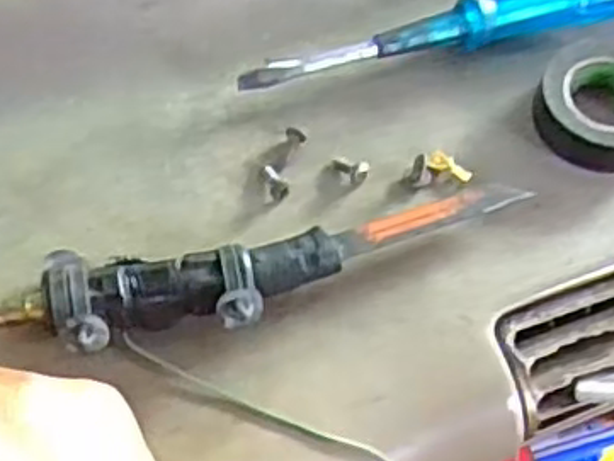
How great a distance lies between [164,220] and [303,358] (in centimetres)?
7.9

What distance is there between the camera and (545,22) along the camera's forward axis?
0.406 meters

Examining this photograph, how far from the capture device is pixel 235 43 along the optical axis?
41.4 centimetres

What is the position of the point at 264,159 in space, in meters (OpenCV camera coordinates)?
(-0.017, -0.028, 0.391)

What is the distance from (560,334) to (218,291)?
0.428 feet

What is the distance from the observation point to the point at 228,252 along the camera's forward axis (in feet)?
1.130

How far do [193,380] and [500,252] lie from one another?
123 mm

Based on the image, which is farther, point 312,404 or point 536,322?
point 536,322

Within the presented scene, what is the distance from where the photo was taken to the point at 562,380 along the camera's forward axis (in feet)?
1.188

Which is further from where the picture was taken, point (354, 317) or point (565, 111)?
point (565, 111)

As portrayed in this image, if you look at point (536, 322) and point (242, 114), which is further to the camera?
point (242, 114)

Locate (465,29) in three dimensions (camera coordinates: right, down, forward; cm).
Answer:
(6.3, -8.0, 40.7)

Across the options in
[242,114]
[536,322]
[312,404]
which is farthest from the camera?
[242,114]

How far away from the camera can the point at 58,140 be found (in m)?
0.390

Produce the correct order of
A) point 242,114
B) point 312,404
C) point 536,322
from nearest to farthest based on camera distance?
point 312,404
point 536,322
point 242,114

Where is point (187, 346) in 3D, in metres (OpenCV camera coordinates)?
(-0.041, 0.040, 0.342)

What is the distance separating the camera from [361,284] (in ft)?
1.173

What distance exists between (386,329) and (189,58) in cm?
14.4

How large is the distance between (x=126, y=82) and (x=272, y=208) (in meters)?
0.083

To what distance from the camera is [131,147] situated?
15.41 inches

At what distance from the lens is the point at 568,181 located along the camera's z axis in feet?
1.260

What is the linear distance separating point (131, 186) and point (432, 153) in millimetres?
117

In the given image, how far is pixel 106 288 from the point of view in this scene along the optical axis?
1.090 ft
